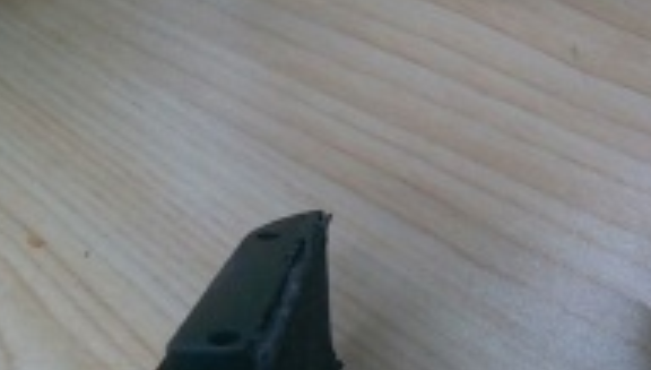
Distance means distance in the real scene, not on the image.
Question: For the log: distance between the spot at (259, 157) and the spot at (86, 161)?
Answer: Approximately 3.0 centimeters.

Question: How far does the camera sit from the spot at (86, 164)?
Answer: Approximately 13.4 centimeters.

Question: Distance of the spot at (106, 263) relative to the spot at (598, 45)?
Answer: Approximately 9.5 centimeters.

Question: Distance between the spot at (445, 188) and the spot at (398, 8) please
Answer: Approximately 4.3 centimeters.

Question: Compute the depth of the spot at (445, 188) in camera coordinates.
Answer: Approximately 12.2 centimeters.

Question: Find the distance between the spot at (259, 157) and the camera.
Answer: Approximately 13.1 centimeters.

